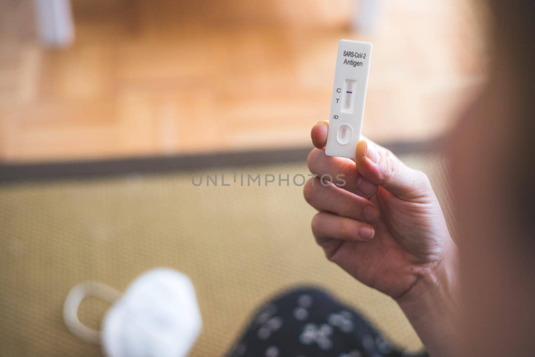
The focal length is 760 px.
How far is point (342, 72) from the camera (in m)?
0.439
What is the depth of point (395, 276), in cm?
52.6
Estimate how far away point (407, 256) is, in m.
0.522
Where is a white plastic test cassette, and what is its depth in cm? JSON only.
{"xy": [347, 97], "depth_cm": 44.2}
